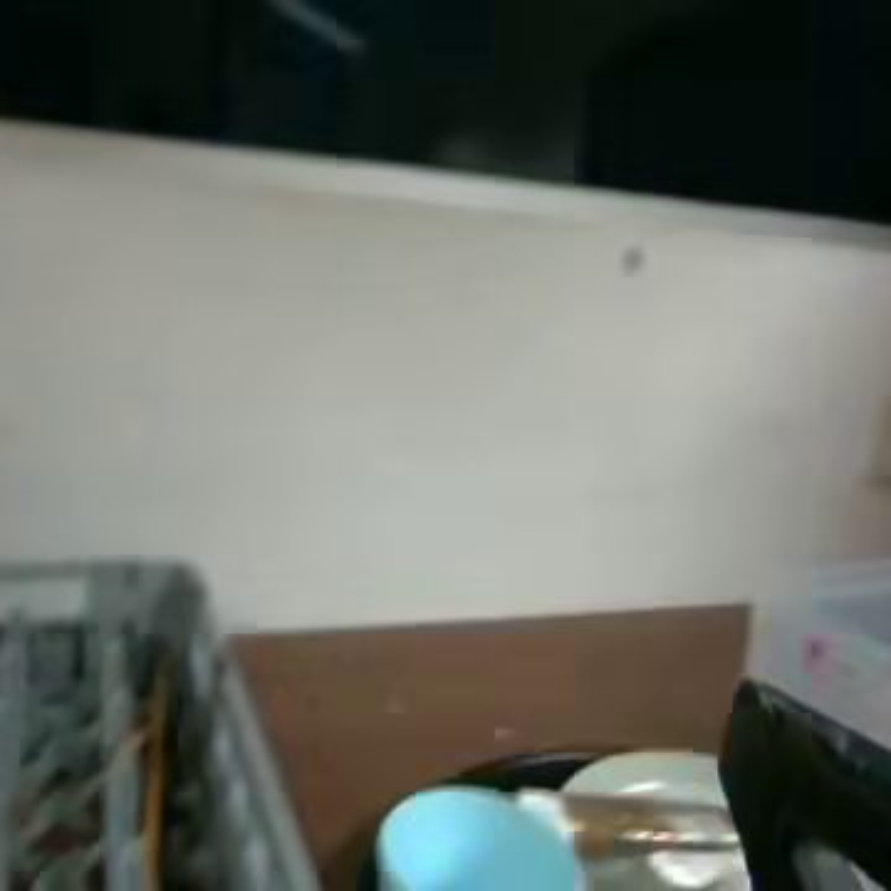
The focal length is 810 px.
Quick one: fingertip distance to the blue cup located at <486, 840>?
Around 29 cm

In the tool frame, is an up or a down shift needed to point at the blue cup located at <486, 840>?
Down

